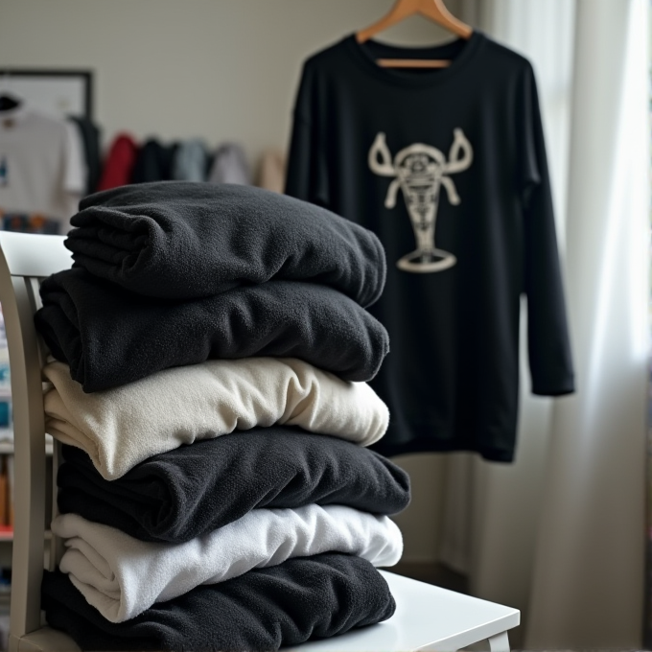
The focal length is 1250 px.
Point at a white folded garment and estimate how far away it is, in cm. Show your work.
Position in the image: (213, 553)
Opposite edges: (63, 570), (397, 527)
Span in pixels = sqrt((397 - 63)^2 + (570 - 527)^2) = 337 px
Actual span ≈ 41.1 cm
Depth = focal length * actual span / span in pixels = 1250 * 41.1 / 337 = 152.4 cm
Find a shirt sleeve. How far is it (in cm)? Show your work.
Position in the image: (543, 260)
Opposite edges: (528, 70), (554, 395)
Span in pixels = sqrt((554 - 528)^2 + (395 - 70)^2) = 326 px
Actual span ≈ 63.7 cm
Depth = focal length * actual span / span in pixels = 1250 * 63.7 / 326 = 244.2 cm
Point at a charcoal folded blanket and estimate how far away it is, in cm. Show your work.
Position in the image: (201, 329)
Opposite edges: (37, 326), (385, 332)
Span in pixels = sqrt((385 - 37)^2 + (332 - 326)^2) = 348 px
Actual span ≈ 42.6 cm
Depth = focal length * actual span / span in pixels = 1250 * 42.6 / 348 = 153.0 cm
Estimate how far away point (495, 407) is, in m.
2.424
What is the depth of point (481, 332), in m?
2.433
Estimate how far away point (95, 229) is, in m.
1.544
